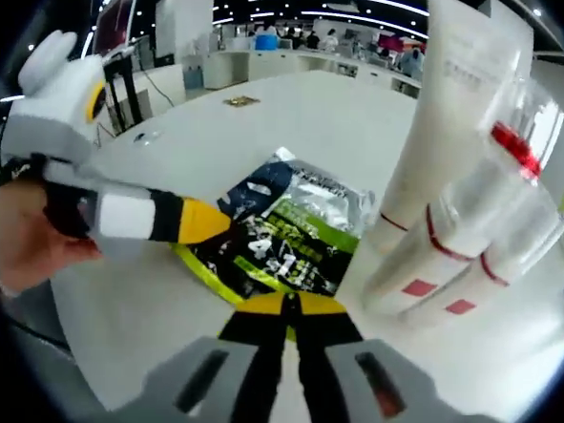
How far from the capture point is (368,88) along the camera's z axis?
1.999ft

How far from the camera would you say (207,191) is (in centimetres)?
19.1

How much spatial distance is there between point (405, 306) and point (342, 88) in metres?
0.64

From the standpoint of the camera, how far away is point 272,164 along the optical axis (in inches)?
7.99

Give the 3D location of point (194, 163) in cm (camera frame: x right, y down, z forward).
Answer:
(-10.7, -5.7, 22.2)

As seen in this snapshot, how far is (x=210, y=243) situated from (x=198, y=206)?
3.9 centimetres

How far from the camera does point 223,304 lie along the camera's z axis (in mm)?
120

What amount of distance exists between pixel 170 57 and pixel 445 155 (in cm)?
464.4

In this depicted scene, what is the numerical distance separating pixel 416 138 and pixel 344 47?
4849mm

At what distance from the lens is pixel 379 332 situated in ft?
0.35

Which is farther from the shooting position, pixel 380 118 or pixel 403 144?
pixel 380 118

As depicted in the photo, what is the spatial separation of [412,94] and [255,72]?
229.4 cm

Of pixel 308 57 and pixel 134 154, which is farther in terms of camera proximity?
pixel 308 57

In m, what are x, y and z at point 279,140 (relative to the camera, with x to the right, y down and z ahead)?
(-0.004, -0.096, 0.262)

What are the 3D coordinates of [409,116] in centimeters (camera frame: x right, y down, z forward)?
(35.0, -25.7, 42.1)

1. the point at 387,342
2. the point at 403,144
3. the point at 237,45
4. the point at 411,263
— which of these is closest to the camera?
the point at 411,263

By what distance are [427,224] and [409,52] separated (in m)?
4.09

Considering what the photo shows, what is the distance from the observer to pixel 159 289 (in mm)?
121

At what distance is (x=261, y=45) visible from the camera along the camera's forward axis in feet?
6.86

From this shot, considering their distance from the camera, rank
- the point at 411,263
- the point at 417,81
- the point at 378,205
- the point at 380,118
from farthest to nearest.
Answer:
the point at 417,81 > the point at 380,118 > the point at 378,205 > the point at 411,263

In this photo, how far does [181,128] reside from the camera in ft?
0.96

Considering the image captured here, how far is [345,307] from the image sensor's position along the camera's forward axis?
12.0 cm

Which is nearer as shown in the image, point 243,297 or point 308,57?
point 243,297
